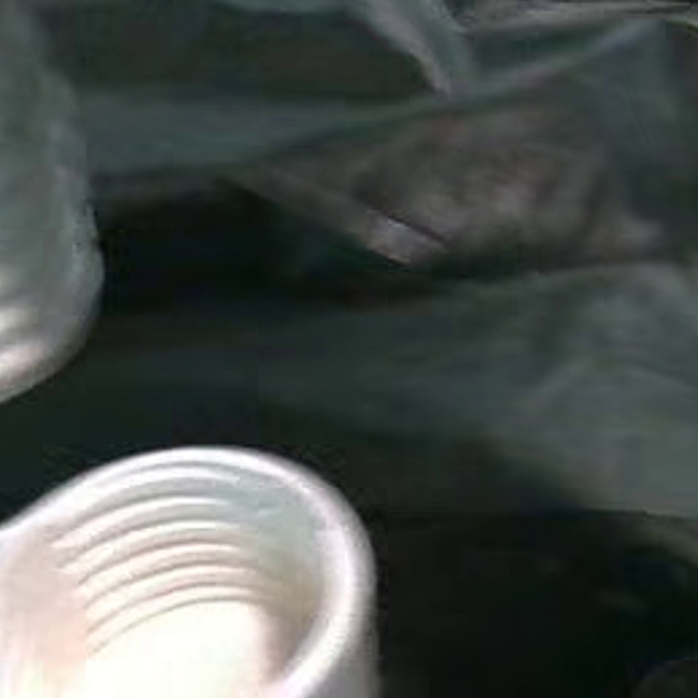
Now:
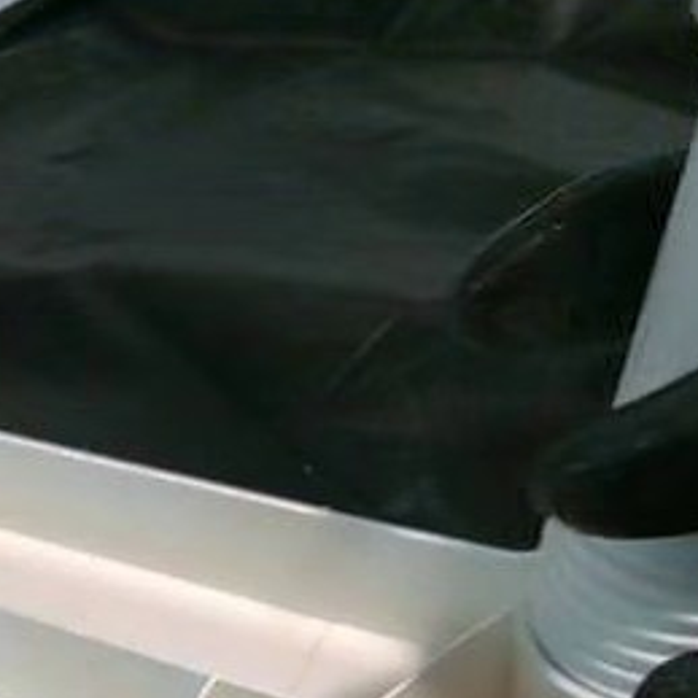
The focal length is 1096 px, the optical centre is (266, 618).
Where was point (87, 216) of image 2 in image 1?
out of view
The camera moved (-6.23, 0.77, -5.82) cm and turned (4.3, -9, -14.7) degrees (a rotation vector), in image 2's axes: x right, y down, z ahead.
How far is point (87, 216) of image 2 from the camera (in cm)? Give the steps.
Same point in image 1: out of view, so can't triangulate
Depth ≈ 40.7 cm
